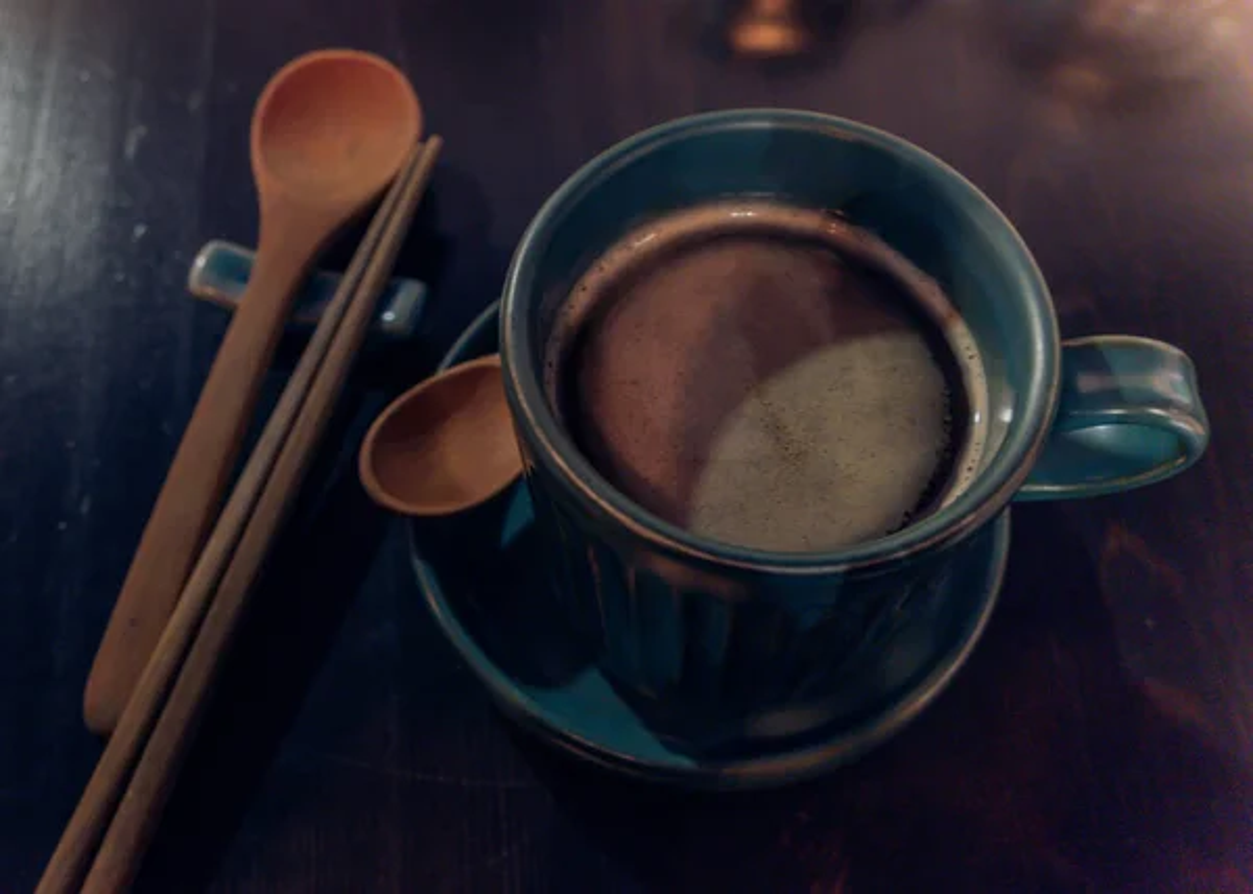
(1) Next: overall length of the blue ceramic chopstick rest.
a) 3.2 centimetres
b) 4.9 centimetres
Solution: b
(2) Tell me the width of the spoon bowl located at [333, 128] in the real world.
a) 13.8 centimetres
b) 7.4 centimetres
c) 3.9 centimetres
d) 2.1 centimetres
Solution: c
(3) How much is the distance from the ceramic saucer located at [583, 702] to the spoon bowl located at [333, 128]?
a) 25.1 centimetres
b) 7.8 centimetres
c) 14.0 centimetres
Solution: c
